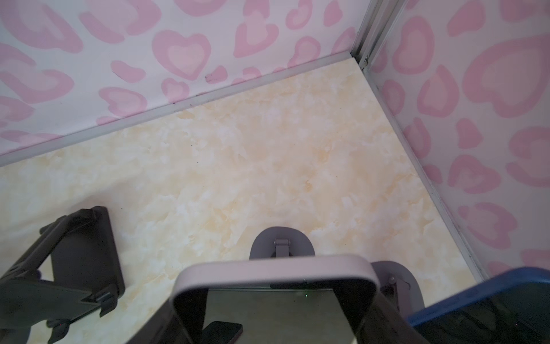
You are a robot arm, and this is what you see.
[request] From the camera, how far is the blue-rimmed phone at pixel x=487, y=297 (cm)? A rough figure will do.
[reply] Depth: 10 centimetres.
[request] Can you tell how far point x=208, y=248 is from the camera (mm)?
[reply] Roughly 246 millimetres from the viewpoint.
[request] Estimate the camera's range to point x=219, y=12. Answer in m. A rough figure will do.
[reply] The camera is 0.23 metres from point x=219, y=12.
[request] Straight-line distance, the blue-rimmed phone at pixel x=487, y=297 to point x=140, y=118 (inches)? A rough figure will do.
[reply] Around 16 inches, point to point.
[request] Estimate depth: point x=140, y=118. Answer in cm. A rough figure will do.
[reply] Somewhere near 31 centimetres.
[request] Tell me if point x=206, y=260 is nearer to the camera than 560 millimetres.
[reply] Yes
